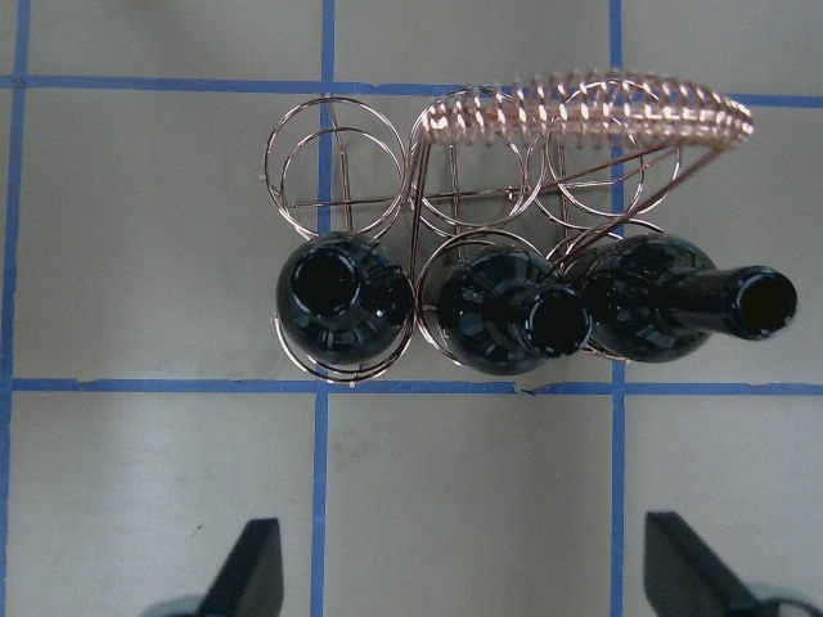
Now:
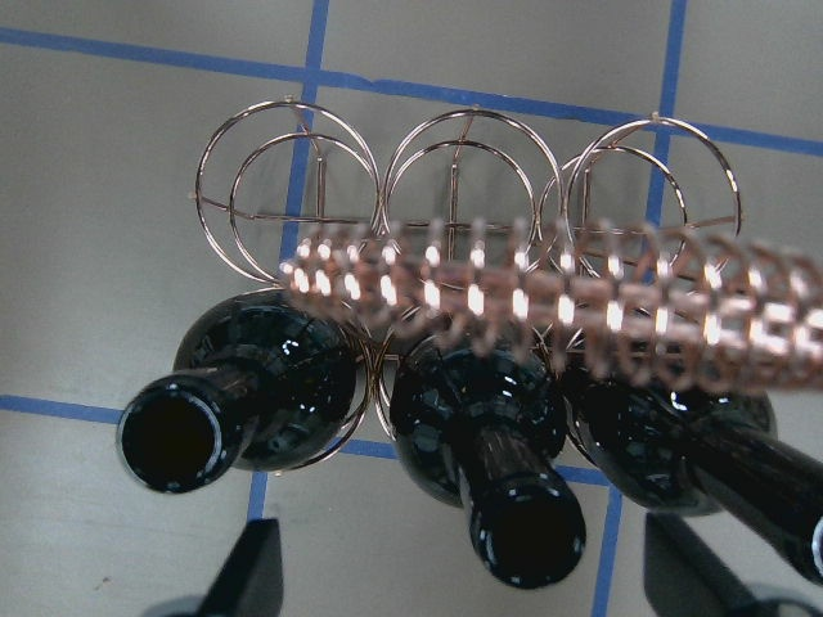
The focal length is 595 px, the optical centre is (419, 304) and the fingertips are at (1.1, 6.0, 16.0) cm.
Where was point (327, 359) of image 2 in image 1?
[389, 276]
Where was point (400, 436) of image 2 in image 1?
[450, 330]
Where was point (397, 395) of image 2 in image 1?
[442, 301]
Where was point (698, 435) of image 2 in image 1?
[662, 286]
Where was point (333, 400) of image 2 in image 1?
[397, 308]
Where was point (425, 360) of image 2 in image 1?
[457, 274]
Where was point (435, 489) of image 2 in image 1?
[482, 362]
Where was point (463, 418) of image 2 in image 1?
[495, 297]
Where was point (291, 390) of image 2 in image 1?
[370, 293]
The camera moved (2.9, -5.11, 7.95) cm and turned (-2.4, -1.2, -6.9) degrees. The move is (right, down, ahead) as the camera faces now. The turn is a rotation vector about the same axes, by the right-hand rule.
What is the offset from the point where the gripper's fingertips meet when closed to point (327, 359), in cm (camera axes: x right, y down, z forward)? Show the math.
Same point in image 1: (389, 276)
Lens distortion: small
Without the rotation = (389, 276) rotated by (2.4, 1.2, 6.9) degrees = (406, 248)
Parallax in y = 248 − 359 = -111 px
Pixels from centre = 248 − 304 = -56 px
Depth = (focal length × move down − pixels from centre × move ahead) ÷ parallax = (595 × (-5.11) − (-56) × 7.95) ÷ (-111) = (-3040.45 − (-445.2)) ÷ (-111) = -2595.25 ÷ (-111) = 23.4 cm
Right of the camera = (x − centre x) × depth ÷ focal length = (327 − 419) × 23.4 ÷ 595 = -3.6 cm
Down from the camera = (y − centre y) × depth ÷ focal length = (359 − 304) × 23.4 ÷ 595 = 2.2 cm
From the fingertips = (right, down, depth) − fingertips = (-3.6, 2.2, 23.4) − (1.1, 6.0, 16.0) = (-4.7, -3.8, 7.4) cm
Between the fingers? no
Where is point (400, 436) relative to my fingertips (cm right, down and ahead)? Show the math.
Same point in image 1: (450, 330)
Lens distortion: small
Without the rotation = (450, 330) rotated by (2.4, 1.2, 6.9) degrees = (461, 309)
Parallax in y = 309 − 436 = -127 px
Pixels from centre = 309 − 304 = 5 px
Depth = (focal length × move down − pixels from centre × move ahead) ÷ parallax = (595 × (-5.11) − 5 × 7.95) ÷ (-127) = (-3040.45 − 39.75) ÷ (-127) = -3080.2 ÷ (-127) = 24.3 cm
Right of the camera = (x − centre x) × depth ÷ focal length = (400 − 419) × 24.3 ÷ 595 = -0.8 cm
Down from the camera = (y − centre y) × depth ÷ focal length = (436 − 304) × 24.3 ÷ 595 = 5.4 cm
From the fingertips = (right, down, depth) − fingertips = (-0.8, 5.4, 24.3) − (1.1, 6.0, 16.0) = (-1.9, -0.6, 8.3) cm
Between the fingers? no
